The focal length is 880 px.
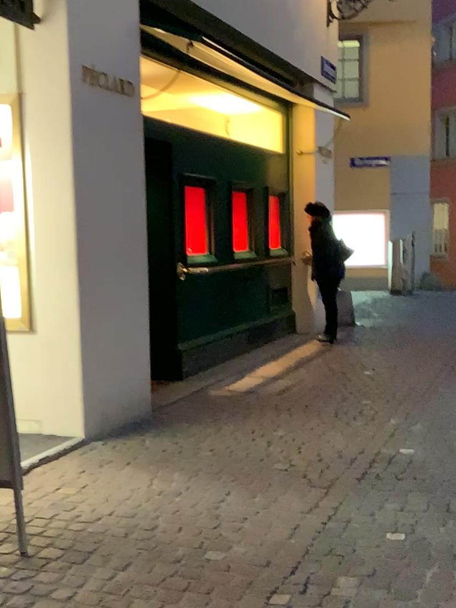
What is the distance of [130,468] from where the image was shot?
187 inches

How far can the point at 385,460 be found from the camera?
482cm

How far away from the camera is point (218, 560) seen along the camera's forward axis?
3.51 m

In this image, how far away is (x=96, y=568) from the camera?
3429 mm

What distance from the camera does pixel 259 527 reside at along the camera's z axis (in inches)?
153

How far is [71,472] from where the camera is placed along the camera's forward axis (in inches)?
183

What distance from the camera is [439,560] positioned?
3.38 m
